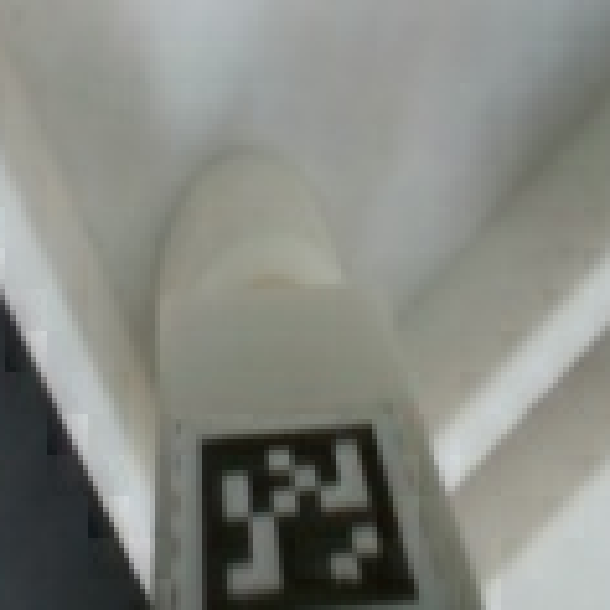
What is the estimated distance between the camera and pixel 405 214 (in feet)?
0.503

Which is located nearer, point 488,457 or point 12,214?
point 12,214

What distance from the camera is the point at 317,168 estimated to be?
0.484 ft

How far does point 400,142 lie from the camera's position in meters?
0.150

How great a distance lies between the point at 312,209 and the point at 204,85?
0.023m

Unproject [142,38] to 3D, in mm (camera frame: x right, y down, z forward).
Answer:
(-27, -25, 136)

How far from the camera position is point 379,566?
74mm

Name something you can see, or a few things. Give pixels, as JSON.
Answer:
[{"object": "held leg", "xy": [307, 488]}]

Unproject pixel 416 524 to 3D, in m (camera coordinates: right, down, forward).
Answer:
(0.010, 0.012, 0.077)

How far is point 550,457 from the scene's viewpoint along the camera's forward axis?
5.77 inches

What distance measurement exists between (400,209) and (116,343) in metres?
0.054

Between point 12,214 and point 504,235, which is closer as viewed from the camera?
point 12,214

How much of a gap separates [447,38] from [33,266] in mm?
76

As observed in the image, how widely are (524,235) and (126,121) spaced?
0.239ft

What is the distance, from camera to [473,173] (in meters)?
0.154

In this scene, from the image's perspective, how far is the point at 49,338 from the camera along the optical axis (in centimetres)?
11.6

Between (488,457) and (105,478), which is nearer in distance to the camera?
(105,478)

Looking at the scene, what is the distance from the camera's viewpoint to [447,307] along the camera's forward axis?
0.504ft
